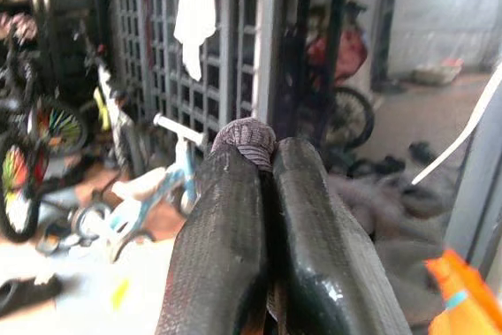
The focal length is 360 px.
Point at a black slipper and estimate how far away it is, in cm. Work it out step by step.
Location: (14, 295)
Edges: (8, 280), (18, 308)
Size in pixels = sqrt((18 - 8)^2 + (308 - 280)^2) = 30 px
Real size ≈ 9.3 cm
Distance from the camera = focal length * real size / size in pixels = 360 * 9.3 / 30 = 111.6 cm
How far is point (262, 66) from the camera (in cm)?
119.3
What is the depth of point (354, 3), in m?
1.038
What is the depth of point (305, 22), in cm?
117.2
